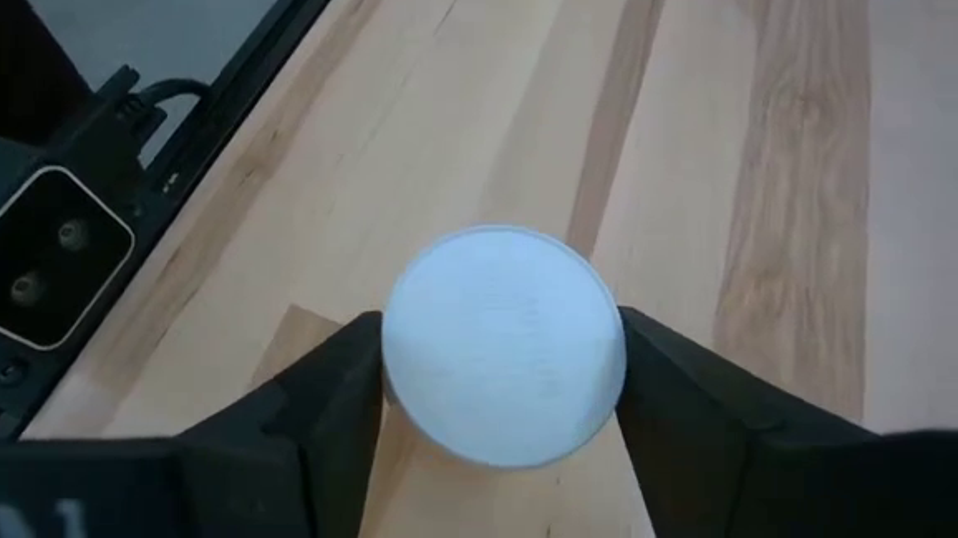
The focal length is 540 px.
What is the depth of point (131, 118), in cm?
17.1
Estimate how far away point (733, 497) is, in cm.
6.4
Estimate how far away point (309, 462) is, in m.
0.064
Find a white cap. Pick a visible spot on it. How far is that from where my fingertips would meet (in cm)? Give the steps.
Where the fingertips would meet: pixel (491, 333), depth ~ 10.9 cm
White cap: pixel (501, 328), depth ~ 9.6 cm
Forward = object depth - fingertip depth = 9.6 - 10.9 = -1.3 cm
Right of the fingertips ~ 0.1 cm
Down from the fingertips ~ -0.3 cm
Total distance = sqrt(forward**2 + right**2 + down**2) = sqrt((-1.3)**2 + 0.1**2 + (-0.3)**2) = 1.3 cm
